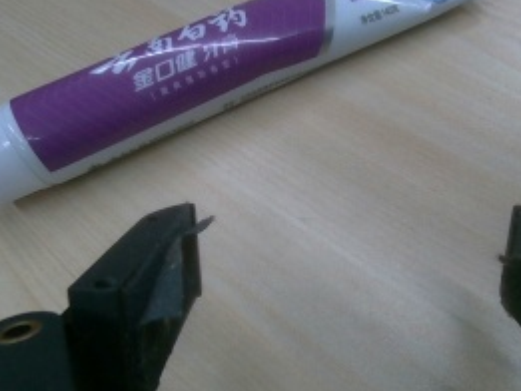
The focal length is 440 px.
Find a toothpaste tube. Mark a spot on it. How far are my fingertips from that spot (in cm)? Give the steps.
Where the fingertips would meet: pixel (345, 224), depth ≈ 11.2 cm
Toothpaste tube: pixel (174, 80), depth ≈ 14.0 cm
Ahead = object depth - fingertip depth = 14.0 - 11.2 = 2.8 cm
Right of the fingertips ≈ -5.3 cm
Down from the fingertips ≈ -4.5 cm
Total distance = √(ahead² + right² + down²) = √(2.8² + (-5.3)² + (-4.5)²) = 7.5 cm
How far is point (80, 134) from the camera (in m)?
0.13
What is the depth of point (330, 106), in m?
0.16
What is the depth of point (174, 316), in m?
0.08
